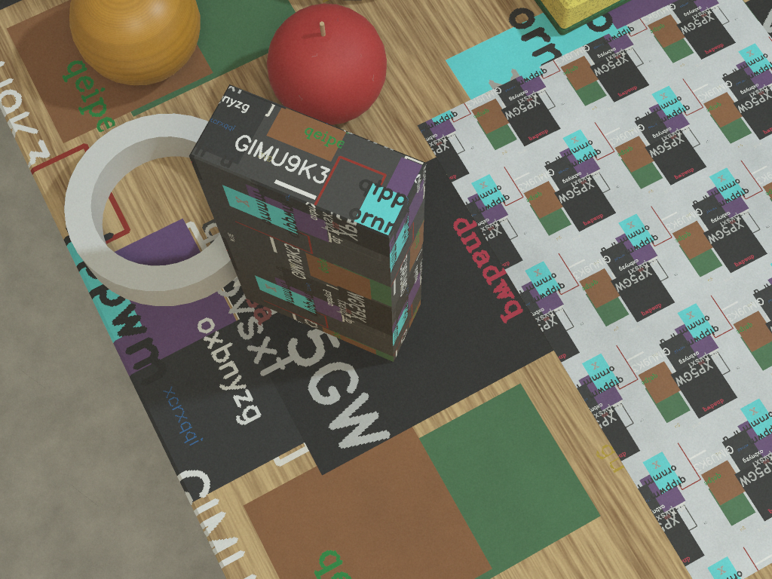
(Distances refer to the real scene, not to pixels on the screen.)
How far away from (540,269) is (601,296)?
0.04 m

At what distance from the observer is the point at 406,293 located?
1.756ft

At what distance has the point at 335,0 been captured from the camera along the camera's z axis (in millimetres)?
669

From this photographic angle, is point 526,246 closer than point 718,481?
No

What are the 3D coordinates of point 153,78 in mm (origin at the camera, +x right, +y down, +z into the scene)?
(-129, -117, 621)

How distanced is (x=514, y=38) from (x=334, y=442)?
26.2 centimetres

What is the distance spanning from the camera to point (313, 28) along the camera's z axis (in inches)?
23.30

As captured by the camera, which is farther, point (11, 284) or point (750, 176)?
point (11, 284)

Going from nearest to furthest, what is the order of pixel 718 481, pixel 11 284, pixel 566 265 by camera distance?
pixel 718 481 < pixel 566 265 < pixel 11 284

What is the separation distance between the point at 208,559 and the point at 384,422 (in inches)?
38.58

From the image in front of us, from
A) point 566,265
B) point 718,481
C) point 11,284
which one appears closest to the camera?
point 718,481

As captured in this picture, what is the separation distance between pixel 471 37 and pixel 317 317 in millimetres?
202

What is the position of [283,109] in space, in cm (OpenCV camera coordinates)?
(-4.1, -7.2, 45.0)

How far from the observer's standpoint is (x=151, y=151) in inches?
24.62

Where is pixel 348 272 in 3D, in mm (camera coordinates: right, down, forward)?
(-16, -7, 489)

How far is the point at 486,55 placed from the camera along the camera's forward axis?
0.65 m

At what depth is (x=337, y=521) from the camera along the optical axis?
0.56m

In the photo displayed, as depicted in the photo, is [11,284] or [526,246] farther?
[11,284]

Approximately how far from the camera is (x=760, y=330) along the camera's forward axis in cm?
59.4

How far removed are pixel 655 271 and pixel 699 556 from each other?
5.97 inches

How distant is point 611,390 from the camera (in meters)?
0.58

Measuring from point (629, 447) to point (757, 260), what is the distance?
12.8 centimetres

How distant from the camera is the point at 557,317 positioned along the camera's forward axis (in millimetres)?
598
